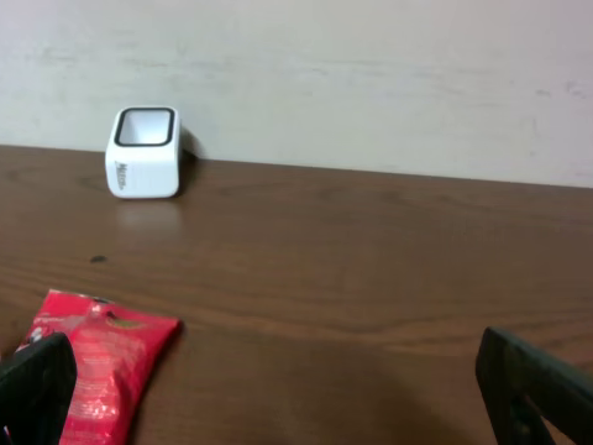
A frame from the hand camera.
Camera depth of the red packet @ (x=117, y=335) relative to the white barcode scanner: closer.
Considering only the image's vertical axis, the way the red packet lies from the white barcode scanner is down.
